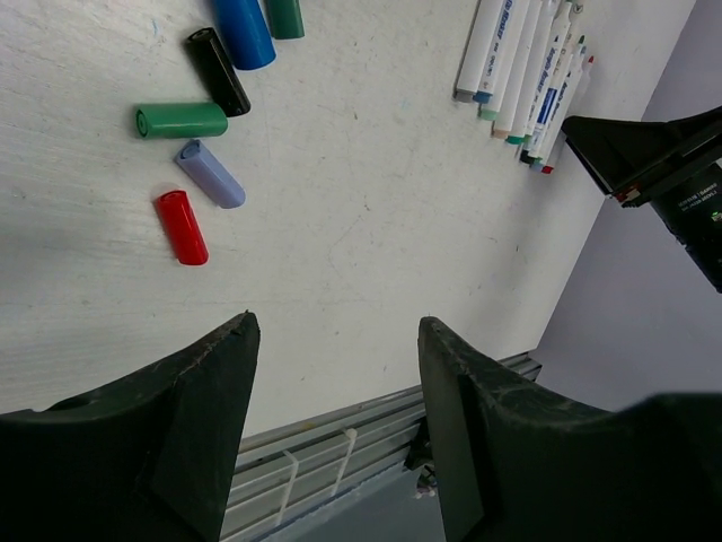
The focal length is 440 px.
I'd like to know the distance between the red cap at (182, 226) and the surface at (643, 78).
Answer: 25.1 inches
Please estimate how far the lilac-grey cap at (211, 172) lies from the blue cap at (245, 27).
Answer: 2.1 inches
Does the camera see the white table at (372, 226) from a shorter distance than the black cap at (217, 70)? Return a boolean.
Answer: false
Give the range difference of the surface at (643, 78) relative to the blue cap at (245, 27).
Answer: 16.1 inches
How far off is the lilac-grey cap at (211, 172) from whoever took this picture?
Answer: 6.9 inches
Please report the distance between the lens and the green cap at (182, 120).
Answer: 6.2 inches
